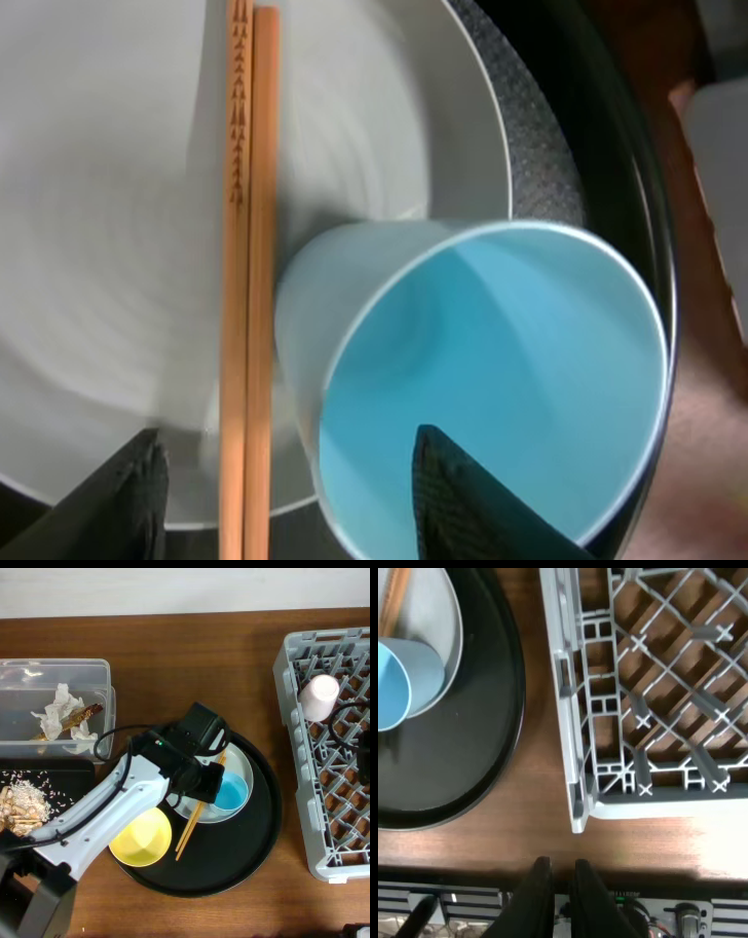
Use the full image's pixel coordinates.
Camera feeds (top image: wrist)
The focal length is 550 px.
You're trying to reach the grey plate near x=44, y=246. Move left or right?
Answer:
left
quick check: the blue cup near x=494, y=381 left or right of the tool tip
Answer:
right
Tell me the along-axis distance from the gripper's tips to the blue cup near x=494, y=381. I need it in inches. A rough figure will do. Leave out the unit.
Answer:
2
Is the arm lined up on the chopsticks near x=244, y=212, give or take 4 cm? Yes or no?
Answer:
yes
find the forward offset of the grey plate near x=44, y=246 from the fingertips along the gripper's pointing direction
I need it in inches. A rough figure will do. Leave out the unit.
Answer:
3
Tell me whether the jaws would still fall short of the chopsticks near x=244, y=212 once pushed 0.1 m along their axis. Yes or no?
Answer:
no
